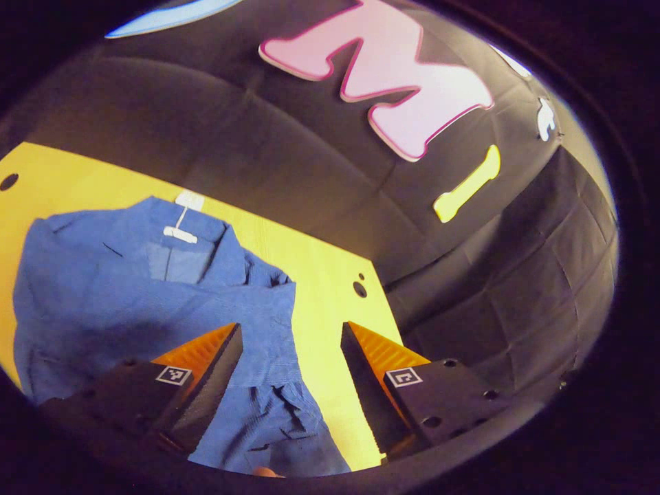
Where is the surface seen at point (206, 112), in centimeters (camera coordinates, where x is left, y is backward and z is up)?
(17.2, -23.3, 23.7)

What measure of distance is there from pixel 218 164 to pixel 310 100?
204 mm

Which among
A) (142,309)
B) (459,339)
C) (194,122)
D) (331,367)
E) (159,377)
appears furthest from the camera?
(459,339)

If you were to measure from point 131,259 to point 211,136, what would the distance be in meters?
0.252

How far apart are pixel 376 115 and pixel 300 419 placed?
0.557 m

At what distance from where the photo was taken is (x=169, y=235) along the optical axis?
0.288 m

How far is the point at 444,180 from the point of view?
1.572 ft

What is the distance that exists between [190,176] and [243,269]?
22.5cm

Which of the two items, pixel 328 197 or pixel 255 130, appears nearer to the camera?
pixel 255 130

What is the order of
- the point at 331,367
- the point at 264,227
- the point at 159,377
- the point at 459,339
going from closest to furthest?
1. the point at 159,377
2. the point at 331,367
3. the point at 264,227
4. the point at 459,339

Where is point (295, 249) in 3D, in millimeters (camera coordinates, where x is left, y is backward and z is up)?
(78, -502, -6)

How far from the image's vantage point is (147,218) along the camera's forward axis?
26.1cm

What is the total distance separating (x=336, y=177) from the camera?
41.9 centimetres

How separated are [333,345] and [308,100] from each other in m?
0.493

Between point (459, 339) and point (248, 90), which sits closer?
point (248, 90)

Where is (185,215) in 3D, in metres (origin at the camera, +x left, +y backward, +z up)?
(0.249, -0.322, 0.067)

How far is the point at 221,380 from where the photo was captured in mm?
83

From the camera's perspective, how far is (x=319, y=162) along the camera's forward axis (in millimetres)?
376

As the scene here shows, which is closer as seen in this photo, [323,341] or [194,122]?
[194,122]

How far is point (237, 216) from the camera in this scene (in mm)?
420

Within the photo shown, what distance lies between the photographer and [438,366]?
0.078 metres

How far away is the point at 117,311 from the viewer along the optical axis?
154 mm

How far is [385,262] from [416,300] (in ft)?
1.067
